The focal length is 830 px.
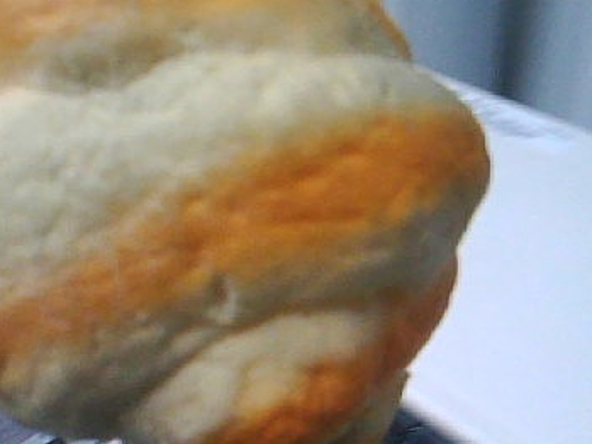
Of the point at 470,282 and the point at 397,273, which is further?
the point at 470,282

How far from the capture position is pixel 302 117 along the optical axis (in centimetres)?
9.2

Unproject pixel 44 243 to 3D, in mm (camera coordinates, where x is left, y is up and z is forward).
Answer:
(26, -2, 87)

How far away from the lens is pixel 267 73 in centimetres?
9.4

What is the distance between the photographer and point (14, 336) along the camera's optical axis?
3.46 inches

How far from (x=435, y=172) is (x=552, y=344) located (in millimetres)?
199

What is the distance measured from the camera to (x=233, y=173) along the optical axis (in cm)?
8.9

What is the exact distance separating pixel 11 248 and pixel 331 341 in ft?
0.120

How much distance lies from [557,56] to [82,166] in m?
0.485

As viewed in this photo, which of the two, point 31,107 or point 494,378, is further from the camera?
point 494,378

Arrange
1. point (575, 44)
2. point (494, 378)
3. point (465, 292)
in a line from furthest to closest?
point (575, 44) → point (465, 292) → point (494, 378)

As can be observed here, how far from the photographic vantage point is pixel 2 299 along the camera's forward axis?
0.088m

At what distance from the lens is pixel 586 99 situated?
1.669 feet

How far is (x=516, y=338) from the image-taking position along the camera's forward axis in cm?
28.1

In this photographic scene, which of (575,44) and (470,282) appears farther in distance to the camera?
(575,44)

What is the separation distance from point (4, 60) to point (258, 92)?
0.028 m

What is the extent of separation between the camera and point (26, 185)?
0.086 metres

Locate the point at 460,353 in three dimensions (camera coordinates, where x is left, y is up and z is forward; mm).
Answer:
(-54, -44, 276)

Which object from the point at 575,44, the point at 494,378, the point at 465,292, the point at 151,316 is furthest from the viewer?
the point at 575,44

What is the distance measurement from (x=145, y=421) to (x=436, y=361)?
19.3 cm

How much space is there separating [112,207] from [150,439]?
2.7 centimetres

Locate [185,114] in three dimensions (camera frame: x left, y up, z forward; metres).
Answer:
(0.012, 0.012, 0.089)

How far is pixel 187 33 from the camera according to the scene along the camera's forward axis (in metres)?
0.093
